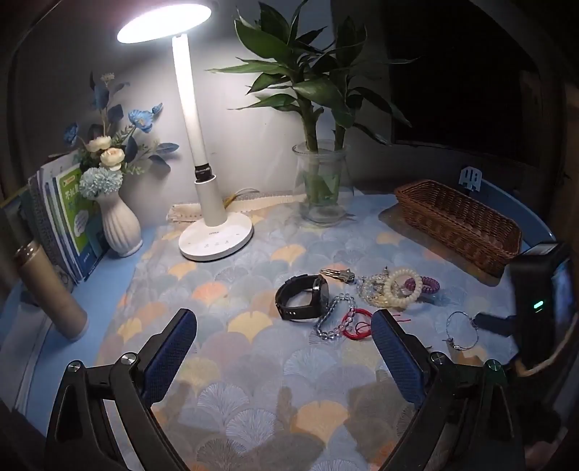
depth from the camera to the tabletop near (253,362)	23.1 centimetres
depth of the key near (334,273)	33.5 centimetres
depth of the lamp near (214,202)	43.8 centimetres
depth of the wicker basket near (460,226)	29.3 centimetres
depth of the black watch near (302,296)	30.7 centimetres
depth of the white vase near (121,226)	40.4 centimetres
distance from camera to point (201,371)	22.0 centimetres
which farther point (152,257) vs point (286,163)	Point (286,163)
